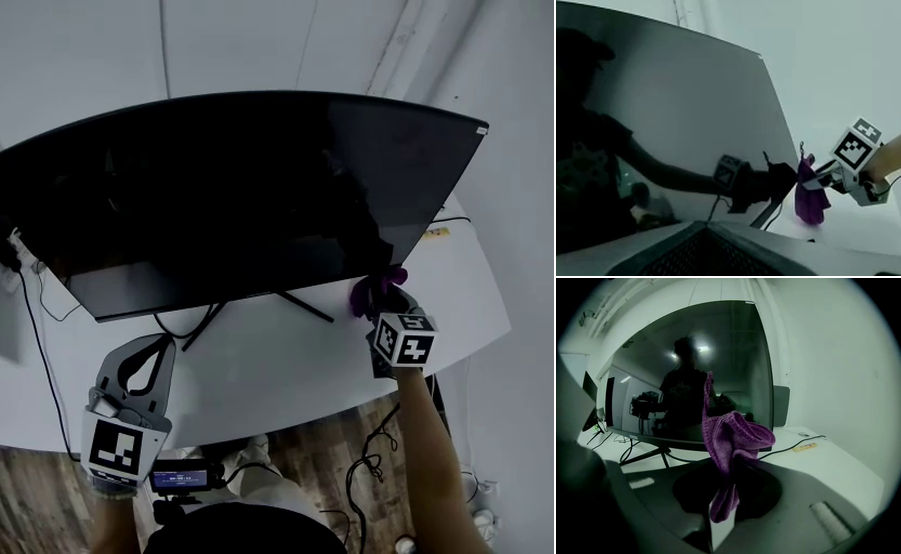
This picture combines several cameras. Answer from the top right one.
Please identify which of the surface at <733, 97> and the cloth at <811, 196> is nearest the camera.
Looks like the surface at <733, 97>.

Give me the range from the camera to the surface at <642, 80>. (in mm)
That's 208 millimeters.

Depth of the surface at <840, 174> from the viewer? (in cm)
34.7 centimeters.

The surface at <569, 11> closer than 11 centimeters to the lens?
No.

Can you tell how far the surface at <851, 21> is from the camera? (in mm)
I'd say 707 millimeters.

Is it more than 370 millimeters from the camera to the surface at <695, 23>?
Yes.

